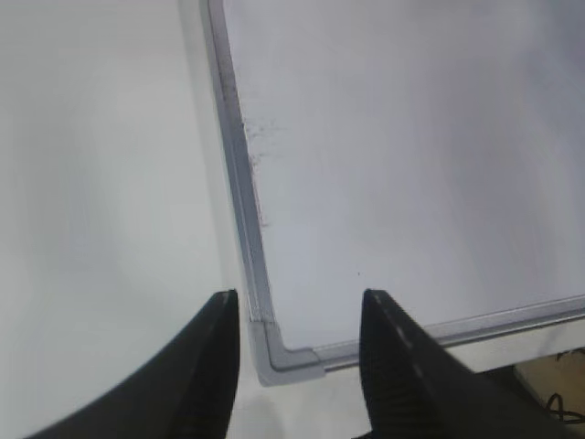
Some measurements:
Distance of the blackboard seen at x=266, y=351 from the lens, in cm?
31.6
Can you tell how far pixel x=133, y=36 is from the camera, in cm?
33.0
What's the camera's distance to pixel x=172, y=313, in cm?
31.8
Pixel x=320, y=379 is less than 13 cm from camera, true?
No
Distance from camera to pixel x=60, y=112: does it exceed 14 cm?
Yes
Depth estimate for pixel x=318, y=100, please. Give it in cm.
33.9
